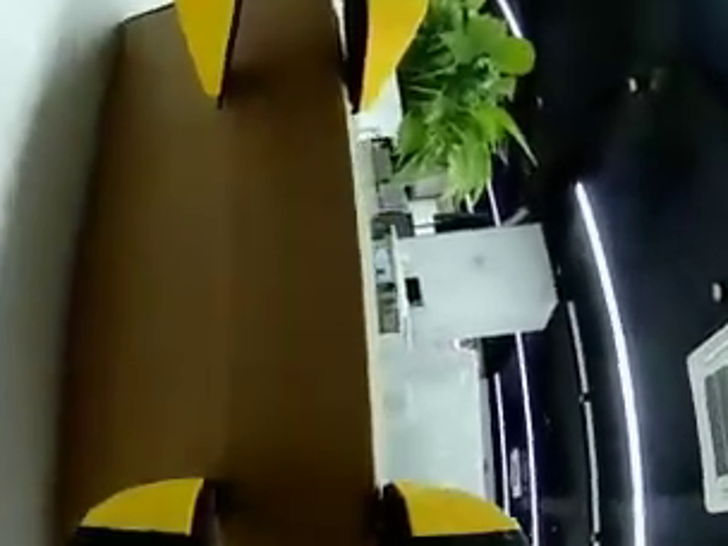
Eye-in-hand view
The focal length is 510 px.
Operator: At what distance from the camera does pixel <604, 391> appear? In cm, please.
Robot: 451.7 cm.
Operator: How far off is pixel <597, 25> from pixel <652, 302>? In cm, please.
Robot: 218.4 cm.
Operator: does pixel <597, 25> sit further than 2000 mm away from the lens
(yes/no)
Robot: Yes.
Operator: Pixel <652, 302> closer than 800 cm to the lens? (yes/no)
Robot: Yes.
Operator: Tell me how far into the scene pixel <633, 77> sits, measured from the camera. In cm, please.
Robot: 314.3 cm.
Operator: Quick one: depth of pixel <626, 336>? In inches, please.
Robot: 148.6 in.
